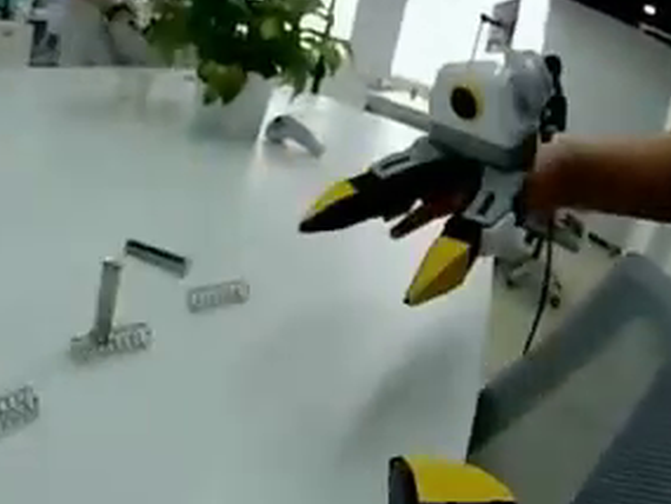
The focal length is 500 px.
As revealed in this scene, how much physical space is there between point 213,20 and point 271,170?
1.044 feet

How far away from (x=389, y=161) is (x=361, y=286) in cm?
16.3

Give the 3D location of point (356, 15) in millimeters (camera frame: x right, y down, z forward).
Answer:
(359, -2492, 4949)

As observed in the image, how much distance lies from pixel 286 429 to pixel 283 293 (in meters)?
0.162

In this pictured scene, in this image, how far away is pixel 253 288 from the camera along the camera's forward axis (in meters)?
0.415

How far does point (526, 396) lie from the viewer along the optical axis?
368mm

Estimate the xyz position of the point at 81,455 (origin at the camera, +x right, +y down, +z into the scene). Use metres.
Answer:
(-0.116, 0.102, 0.204)

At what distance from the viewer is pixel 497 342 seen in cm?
254.1

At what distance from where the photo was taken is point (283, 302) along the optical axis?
408 mm

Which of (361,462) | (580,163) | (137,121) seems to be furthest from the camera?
(137,121)

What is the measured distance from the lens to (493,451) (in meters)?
0.364

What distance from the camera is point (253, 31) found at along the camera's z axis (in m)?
0.825

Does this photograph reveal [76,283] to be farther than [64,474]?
Yes

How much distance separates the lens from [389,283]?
0.511m

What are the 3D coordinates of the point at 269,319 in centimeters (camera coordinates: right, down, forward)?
(-5.0, 5.2, 38.1)

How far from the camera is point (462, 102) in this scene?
320 mm

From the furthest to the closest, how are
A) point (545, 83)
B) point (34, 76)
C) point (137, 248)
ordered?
point (34, 76), point (137, 248), point (545, 83)

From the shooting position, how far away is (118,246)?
1.313ft

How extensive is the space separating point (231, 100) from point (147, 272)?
21.65 inches

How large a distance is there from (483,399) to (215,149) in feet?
1.891

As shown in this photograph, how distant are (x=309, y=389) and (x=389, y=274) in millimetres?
236

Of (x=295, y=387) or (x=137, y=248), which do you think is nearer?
(x=295, y=387)

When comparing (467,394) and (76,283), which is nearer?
(76,283)
